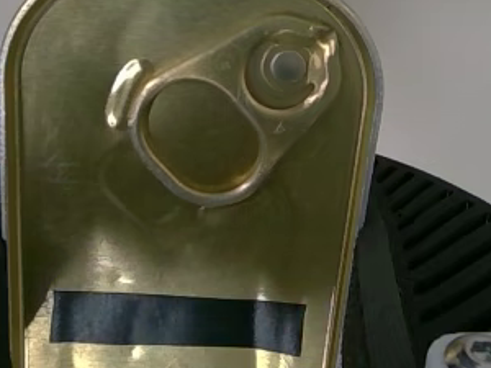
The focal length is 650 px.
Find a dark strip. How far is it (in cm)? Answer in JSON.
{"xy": [87, 318], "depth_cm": 9.7}
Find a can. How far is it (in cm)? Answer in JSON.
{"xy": [192, 107], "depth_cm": 9.3}
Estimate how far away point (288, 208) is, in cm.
9.6
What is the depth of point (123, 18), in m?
0.091
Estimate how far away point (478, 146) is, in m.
0.246
